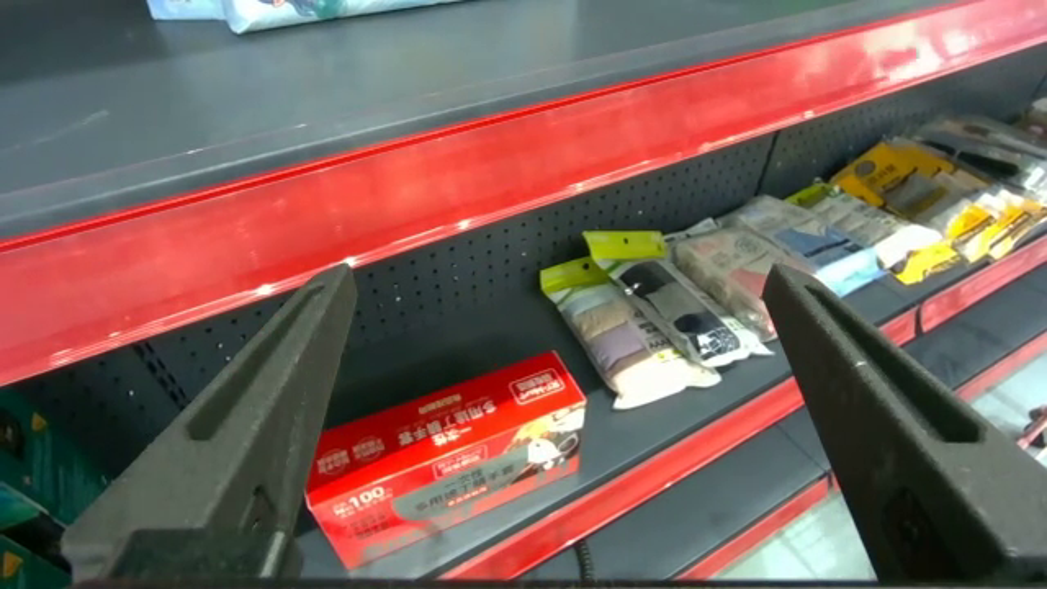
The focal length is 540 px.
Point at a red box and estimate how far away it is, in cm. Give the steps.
Pixel: (442, 457)
Opposite edges: (311, 511), (583, 395)
Apparent size = sqrt((583 - 311)**2 + (511 - 395)**2) = 296 px
Real size ~ 24.2 cm
Distance from the camera = focal length * real size / apparent size = 540 * 24.2 / 296 = 44.1 cm
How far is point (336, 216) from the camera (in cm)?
19.3
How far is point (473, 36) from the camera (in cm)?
26.9
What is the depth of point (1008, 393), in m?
1.202
